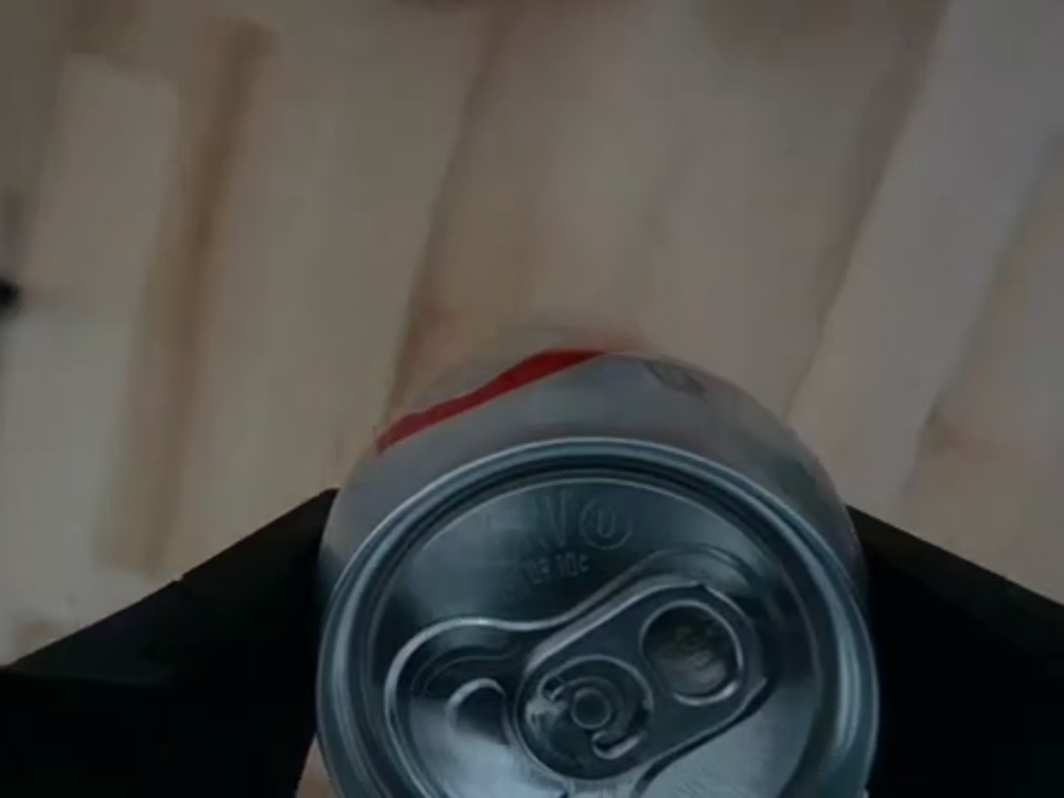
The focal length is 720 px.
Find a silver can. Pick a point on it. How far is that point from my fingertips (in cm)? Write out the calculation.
Where the fingertips would meet: at (568, 531), depth ≈ 11.0 cm
Silver can: at (597, 641), depth ≈ 7.8 cm
Ahead = object depth - fingertip depth = 7.8 - 11.0 = -3.2 cm
Right of the fingertips ≈ 0.0 cm
Down from the fingertips ≈ 0.7 cm
Total distance = √(ahead² + right² + down²) = √((-3.2)² + 0.0² + 0.7²) = 3.3 cm
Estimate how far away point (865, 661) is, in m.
0.078
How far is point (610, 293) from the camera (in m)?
0.245
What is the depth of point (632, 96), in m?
0.234
